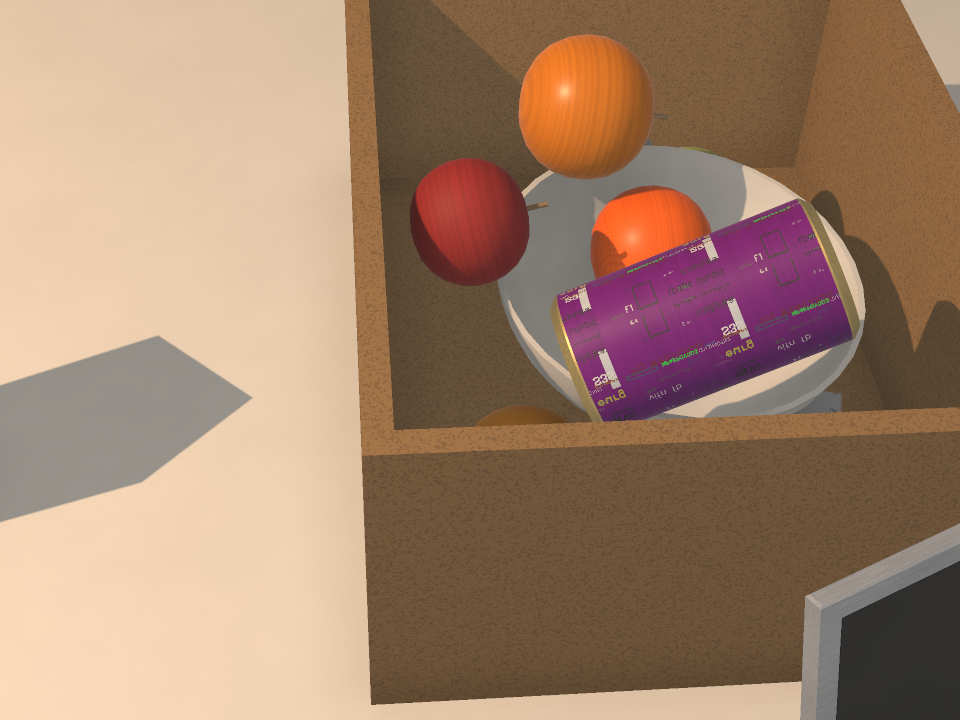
Prompt: How far is the can seen at x=705, y=315 to pixel x=735, y=252, in millimetres? Number only.
Response: 30

Prompt: Identify whichever of pixel x=925, y=274 and pixel x=735, y=252 lies farther from the camera.
Response: pixel x=925, y=274

Prompt: What is the range offset of pixel x=34, y=129 behind pixel x=794, y=342, in millimetres? Number only.
Response: 359

Prompt: Find the depth of pixel x=243, y=502. Use millimetres. Number only.
Response: 789

Prompt: From the camera, how far is the can seen at x=705, y=315, in millimetres? Number only.
Response: 647

Prompt: How far does the camera sit from pixel x=446, y=517, in millimetres? Number only.
Response: 616

Prompt: How far away does pixel x=795, y=492 sit from the point where this was shot, in millimetres? Number only.
Response: 623

